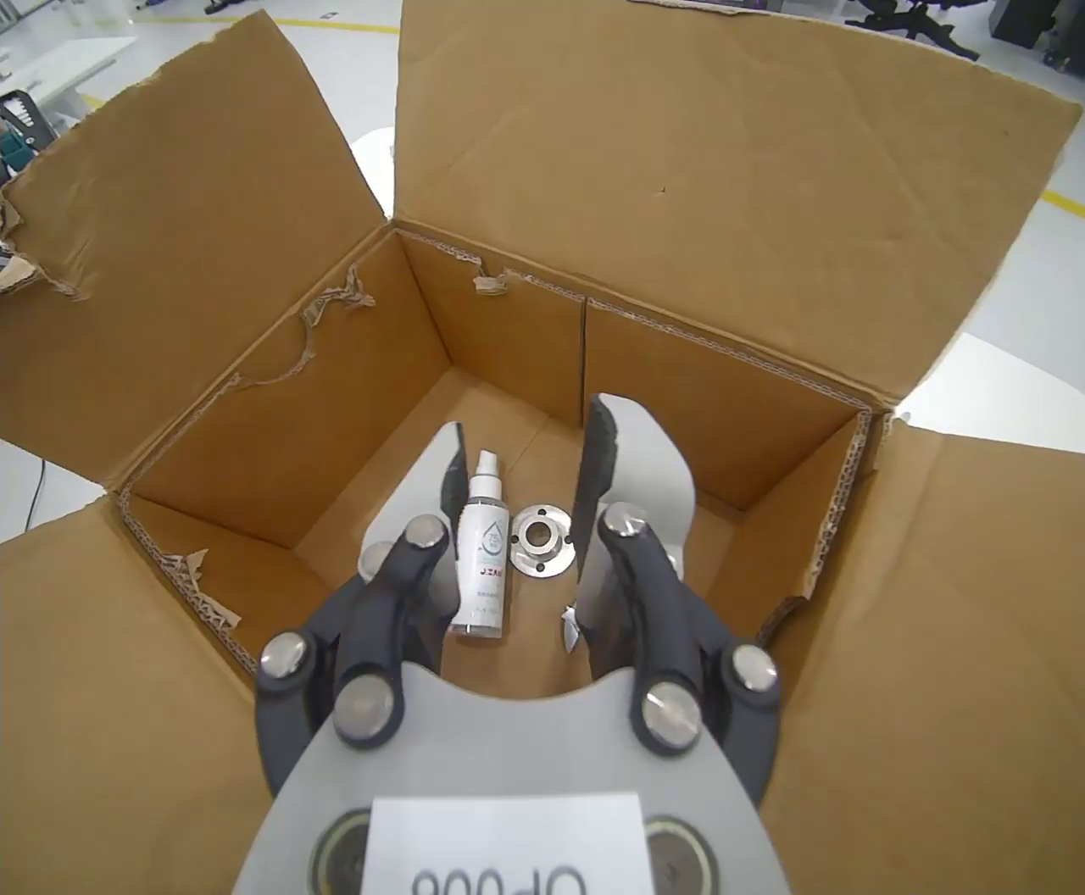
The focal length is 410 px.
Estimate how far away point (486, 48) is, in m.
0.194
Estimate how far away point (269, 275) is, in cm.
22.3
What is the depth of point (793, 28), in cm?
13.8
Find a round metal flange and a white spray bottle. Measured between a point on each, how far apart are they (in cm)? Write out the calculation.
Round metal flange: pixel (542, 541), depth ~ 30.9 cm
White spray bottle: pixel (481, 551), depth ~ 28.2 cm
Gap in the image plane ~ 4.4 cm
Depth gap = 30.9 - 28.2 = 2.7 cm
Total distance = sqrt(gap in the image plane**2 + depth gap**2) = sqrt(4.4**2 + 2.7**2) = 5.2 cm
